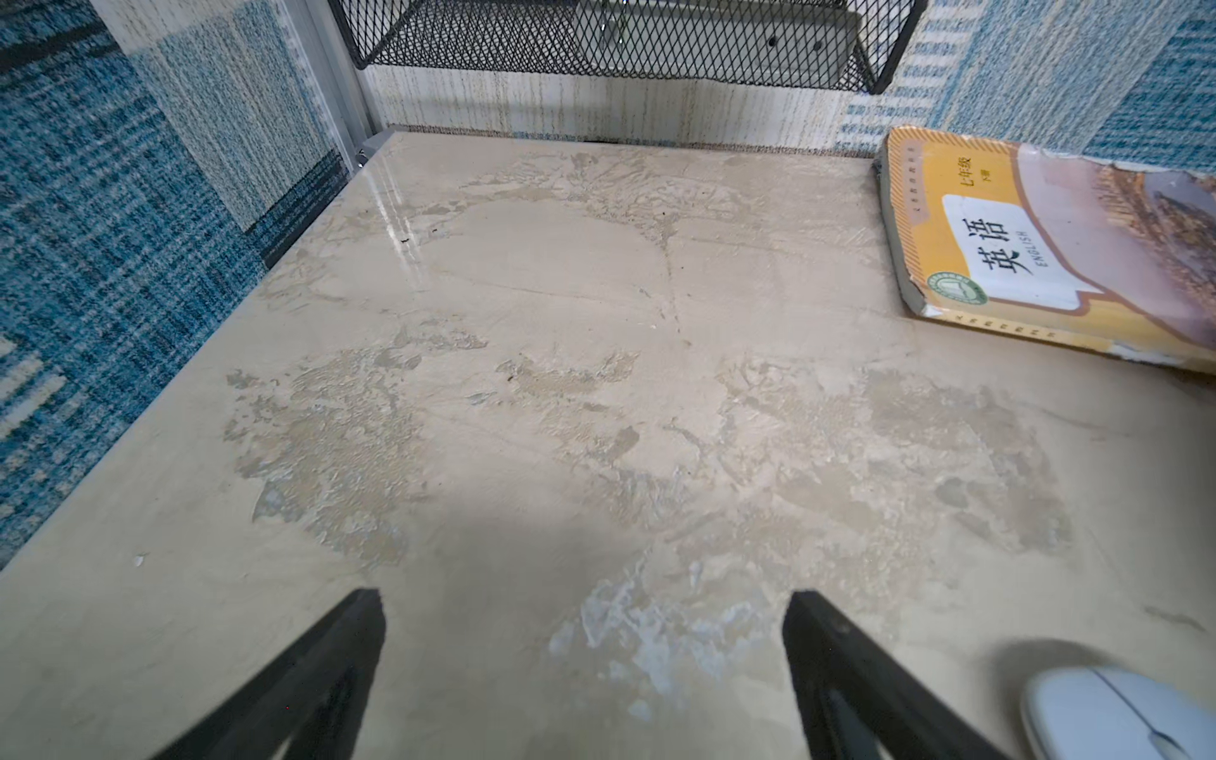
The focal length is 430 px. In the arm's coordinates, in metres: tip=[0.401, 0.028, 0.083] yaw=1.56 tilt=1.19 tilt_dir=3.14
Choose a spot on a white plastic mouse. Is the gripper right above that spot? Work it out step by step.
White plastic mouse: at (1078, 698)
Spot straight below the gripper: (589, 663)
Error right in the picture ≈ 0.142 m
Error up in the picture ≈ -0.010 m
Picture right, in the arm's axes = (cos(yaw), sin(yaw)) = (cos(1.56), sin(1.56)) = (0.011, 1.000)
Picture up, in the arm's axes = (-sin(yaw), cos(yaw)) = (-1.000, 0.011)
Move = error right × picture right + error up × picture up = 0.142 × (0.011, 1.000) + (-0.010) × (-1.000, 0.011) = (0.012, 0.142) m
Goal = tip + move = (0.401, 0.028) + (0.012, 0.142) = (0.413, 0.170) m
Length of the move = √(0.012² + 0.142²) = 0.143 m
Lined up (within 0.02 m)? 0.143 ≥ 0.02, so no
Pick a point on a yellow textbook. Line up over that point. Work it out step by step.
Yellow textbook: at (1045, 246)
Spot straight below the gripper: (589, 663)
Error right in the picture ≈ 0.271 m
Error up in the picture ≈ 0.193 m
Picture right, in the arm's axes = (cos(yaw), sin(yaw)) = (cos(1.56), sin(1.56)) = (0.011, 1.000)
Picture up, in the arm's axes = (-sin(yaw), cos(yaw)) = (-1.000, 0.011)
Move = error right × picture right + error up × picture up = 0.271 × (0.011, 1.000) + 0.193 × (-1.000, 0.011) = (-0.190, 0.273) m
Goal = tip + move = (0.401, 0.028) + (-0.190, 0.273) = (0.211, 0.301) m
Length of the move = √((-0.190)² + 0.273²) = 0.333 m
Already lined up (within 0.02 m)? 0.333 ≥ 0.02, so no
